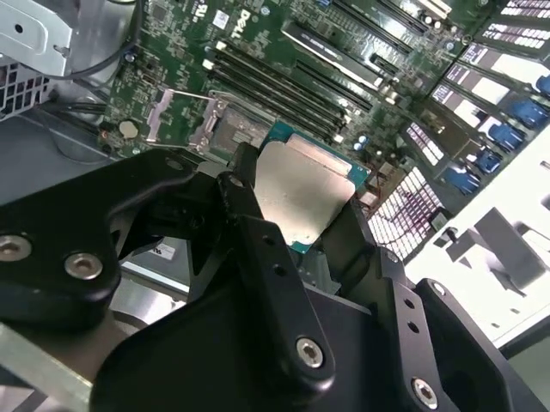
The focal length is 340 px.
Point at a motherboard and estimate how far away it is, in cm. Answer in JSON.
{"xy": [345, 70], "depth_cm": 26.8}
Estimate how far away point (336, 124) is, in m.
0.36
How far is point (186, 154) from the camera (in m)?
0.39
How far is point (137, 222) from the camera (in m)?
0.10
